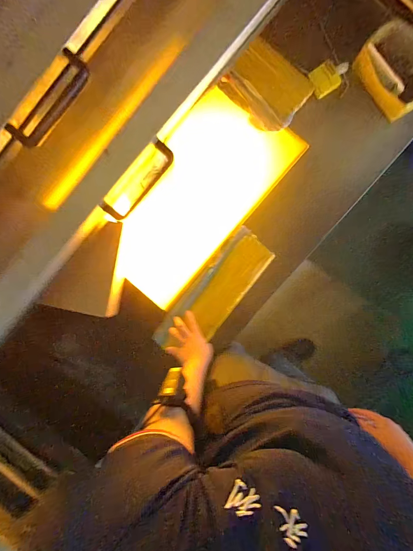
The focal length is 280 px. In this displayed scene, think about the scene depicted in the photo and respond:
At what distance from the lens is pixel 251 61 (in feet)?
2.581

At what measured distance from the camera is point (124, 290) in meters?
0.826

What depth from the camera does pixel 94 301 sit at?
0.726 metres

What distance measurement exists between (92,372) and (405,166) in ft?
6.196

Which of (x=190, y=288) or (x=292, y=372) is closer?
(x=190, y=288)

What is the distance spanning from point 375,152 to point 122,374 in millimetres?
1058

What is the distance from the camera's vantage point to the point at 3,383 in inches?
28.29

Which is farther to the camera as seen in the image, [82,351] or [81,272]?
[82,351]

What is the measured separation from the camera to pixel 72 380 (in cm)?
82.4

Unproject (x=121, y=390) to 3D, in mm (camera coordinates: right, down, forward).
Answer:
(-274, 377, 859)

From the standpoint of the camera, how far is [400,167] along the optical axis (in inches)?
63.48

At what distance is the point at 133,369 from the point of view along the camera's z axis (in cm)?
87.0

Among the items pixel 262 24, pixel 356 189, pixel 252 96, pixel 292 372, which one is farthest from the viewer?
pixel 292 372

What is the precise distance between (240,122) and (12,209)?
0.647 meters

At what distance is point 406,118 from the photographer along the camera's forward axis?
2.655ft

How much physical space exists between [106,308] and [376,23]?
999mm

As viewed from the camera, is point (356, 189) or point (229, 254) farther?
point (356, 189)

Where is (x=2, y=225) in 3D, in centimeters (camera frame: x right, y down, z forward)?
(-50.2, -11.8, 69.1)

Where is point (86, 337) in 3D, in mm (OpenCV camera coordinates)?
(-373, 197, 840)

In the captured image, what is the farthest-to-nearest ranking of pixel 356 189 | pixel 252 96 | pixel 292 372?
pixel 292 372 > pixel 356 189 > pixel 252 96

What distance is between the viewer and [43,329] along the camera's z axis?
793mm

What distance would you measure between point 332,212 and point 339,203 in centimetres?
3.8

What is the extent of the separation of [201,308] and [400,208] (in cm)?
162.3
